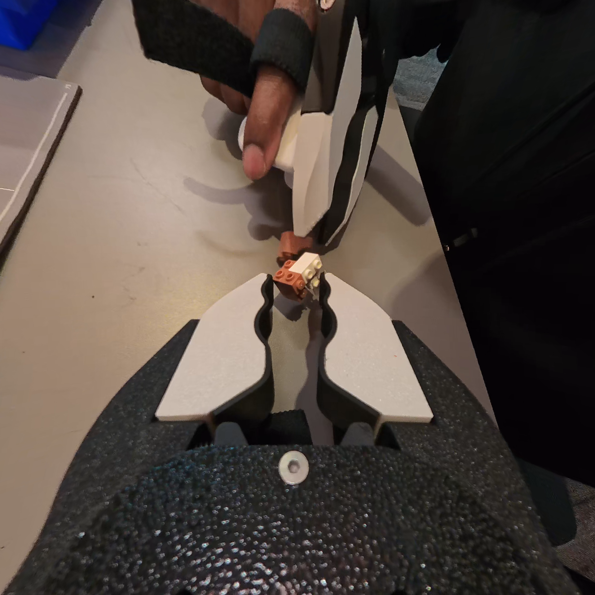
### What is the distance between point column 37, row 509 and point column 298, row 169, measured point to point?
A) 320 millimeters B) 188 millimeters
B) 188 millimeters

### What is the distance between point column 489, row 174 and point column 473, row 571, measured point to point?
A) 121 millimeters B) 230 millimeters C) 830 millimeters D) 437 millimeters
B) 230 millimeters

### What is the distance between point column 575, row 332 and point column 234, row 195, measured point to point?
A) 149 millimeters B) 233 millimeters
B) 233 millimeters

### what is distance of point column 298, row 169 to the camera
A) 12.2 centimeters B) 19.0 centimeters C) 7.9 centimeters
A) 12.2 centimeters

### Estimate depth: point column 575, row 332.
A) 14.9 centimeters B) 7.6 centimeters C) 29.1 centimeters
A) 14.9 centimeters

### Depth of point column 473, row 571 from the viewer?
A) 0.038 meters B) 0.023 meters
A) 0.038 meters

